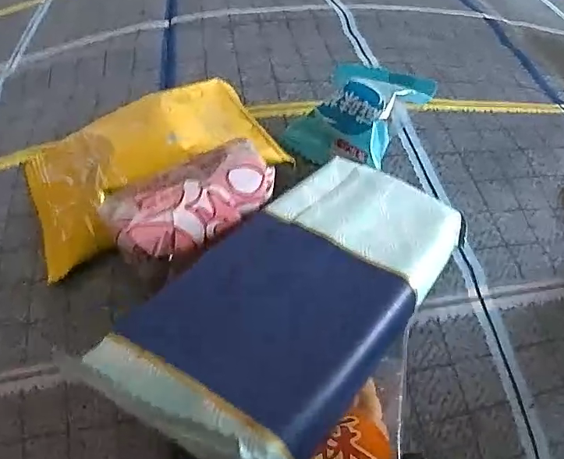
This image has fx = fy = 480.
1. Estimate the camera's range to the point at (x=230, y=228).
138 mm
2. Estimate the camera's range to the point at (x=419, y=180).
187 mm
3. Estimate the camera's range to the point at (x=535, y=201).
184 mm
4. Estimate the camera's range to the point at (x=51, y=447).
119 mm
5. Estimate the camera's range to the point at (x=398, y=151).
198 mm
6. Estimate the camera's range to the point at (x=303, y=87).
225 mm
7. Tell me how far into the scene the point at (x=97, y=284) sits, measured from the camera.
154 mm
